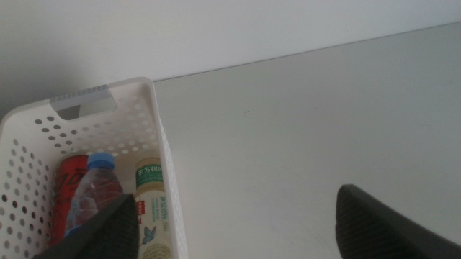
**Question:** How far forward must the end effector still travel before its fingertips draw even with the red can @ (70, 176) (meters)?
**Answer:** 0.264m

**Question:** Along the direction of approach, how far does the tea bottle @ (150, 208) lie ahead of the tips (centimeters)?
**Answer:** 22.3cm

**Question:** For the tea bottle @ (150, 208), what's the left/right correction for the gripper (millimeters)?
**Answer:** Left by 97mm

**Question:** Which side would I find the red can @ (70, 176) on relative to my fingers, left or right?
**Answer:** Left

